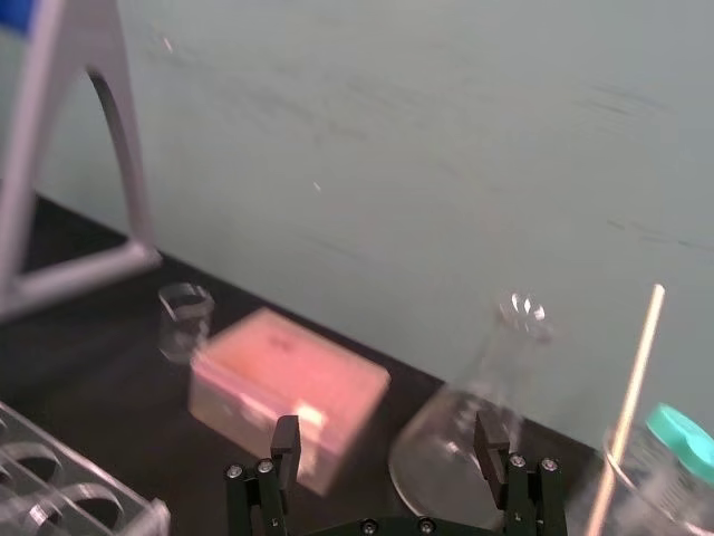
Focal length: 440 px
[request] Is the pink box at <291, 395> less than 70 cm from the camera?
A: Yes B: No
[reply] A
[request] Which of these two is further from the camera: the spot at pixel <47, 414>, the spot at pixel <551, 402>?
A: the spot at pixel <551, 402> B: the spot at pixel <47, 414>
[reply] A
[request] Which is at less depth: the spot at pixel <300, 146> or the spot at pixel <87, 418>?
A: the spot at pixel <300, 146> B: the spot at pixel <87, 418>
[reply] B
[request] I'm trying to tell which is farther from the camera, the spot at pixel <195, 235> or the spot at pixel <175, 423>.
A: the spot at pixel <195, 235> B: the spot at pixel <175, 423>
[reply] A
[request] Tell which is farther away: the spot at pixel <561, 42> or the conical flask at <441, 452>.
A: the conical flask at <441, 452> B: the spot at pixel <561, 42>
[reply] B
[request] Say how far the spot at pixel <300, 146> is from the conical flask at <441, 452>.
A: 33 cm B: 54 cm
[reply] B
